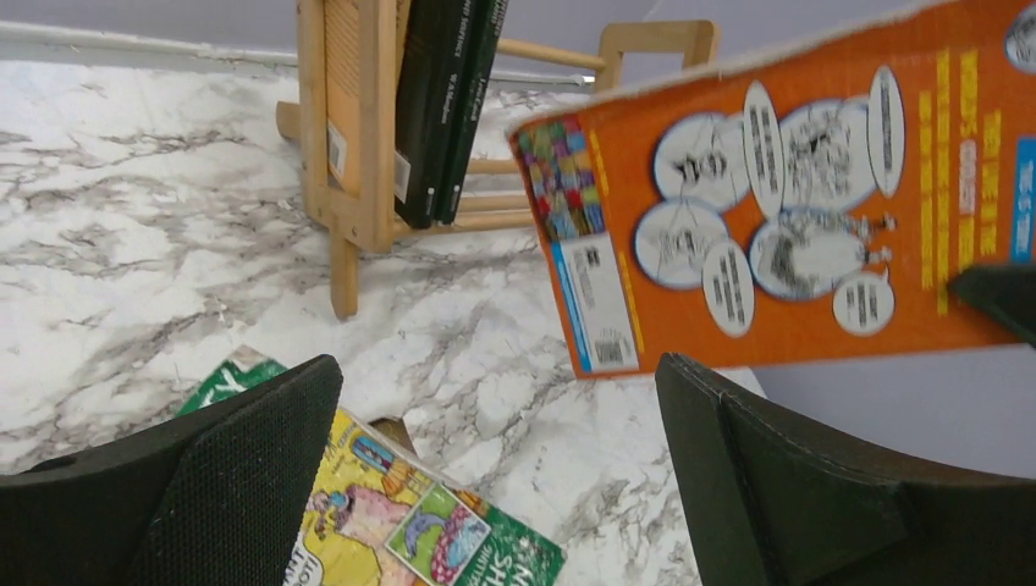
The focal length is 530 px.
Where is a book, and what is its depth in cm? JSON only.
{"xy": [771, 194], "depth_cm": 20.3}
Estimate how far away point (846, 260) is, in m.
0.204
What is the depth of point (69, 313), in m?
0.341
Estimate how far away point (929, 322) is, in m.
0.204
